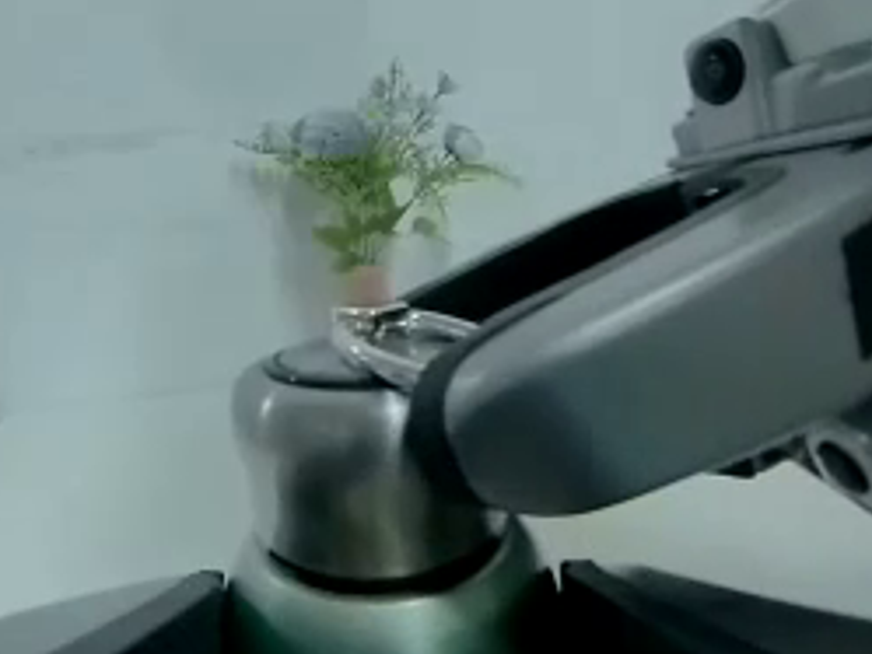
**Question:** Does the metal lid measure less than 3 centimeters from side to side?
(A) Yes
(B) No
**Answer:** (B) No

